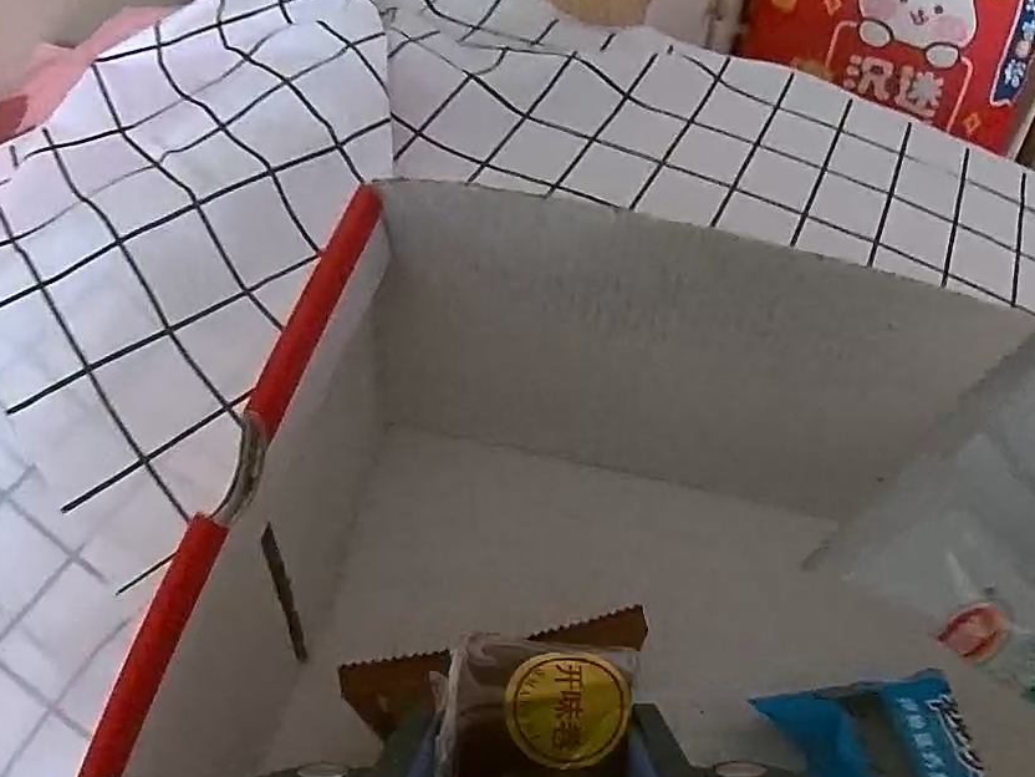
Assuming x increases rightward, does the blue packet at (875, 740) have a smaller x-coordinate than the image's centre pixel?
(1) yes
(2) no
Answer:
(2) no
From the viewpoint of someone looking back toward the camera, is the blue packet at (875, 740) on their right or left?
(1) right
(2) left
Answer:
(2) left
